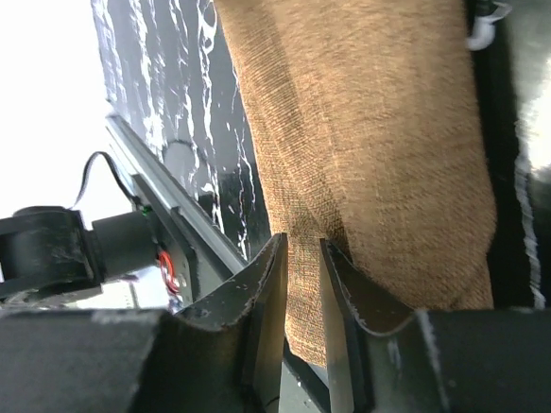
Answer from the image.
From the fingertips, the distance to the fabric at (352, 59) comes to 3 inches.
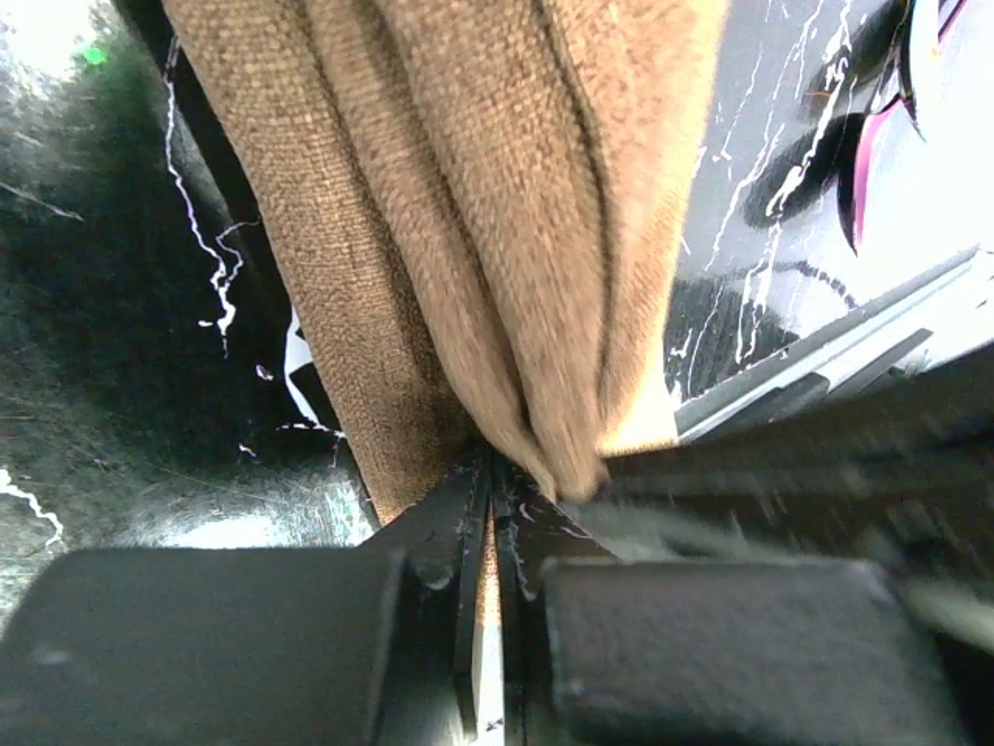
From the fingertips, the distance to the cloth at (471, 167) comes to 3 inches.
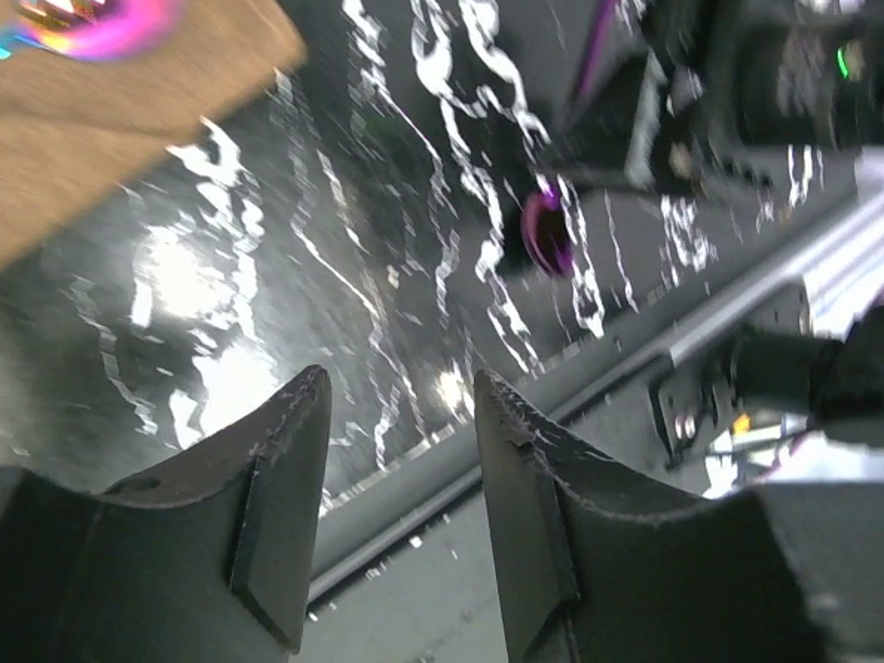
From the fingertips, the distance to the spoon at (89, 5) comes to 7 inches.
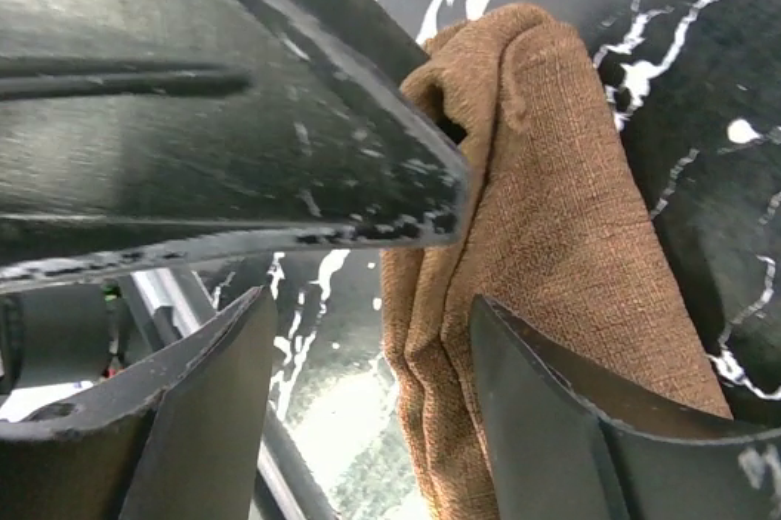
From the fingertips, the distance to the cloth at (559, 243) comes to 2 inches.
